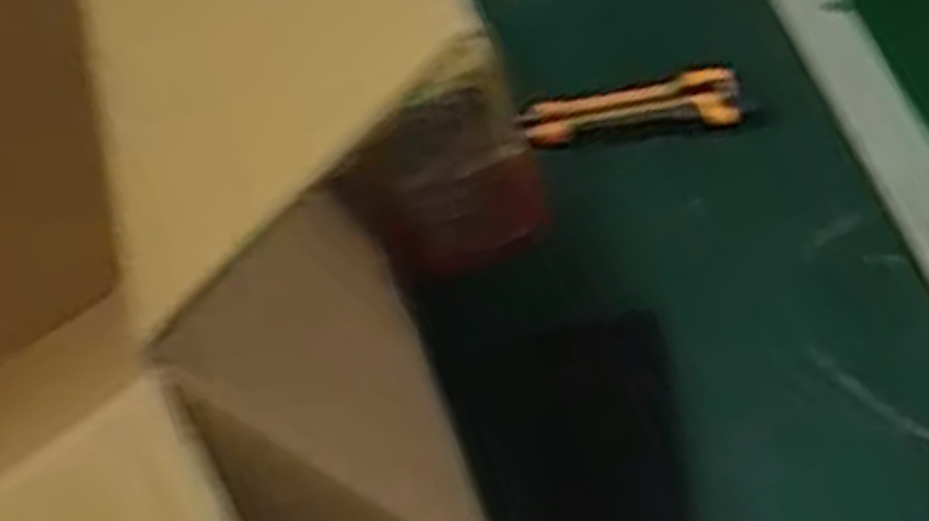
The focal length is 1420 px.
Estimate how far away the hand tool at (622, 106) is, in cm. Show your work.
Edges: (519, 119), (741, 95)
Actual size across the view ≈ 13.9 cm
Size in pixels = sqrt((741 - 519)^2 + (119 - 95)^2) = 223 px
Distance = focal length * actual size / size in pixels = 1420 * 13.9 / 223 = 88.5 cm
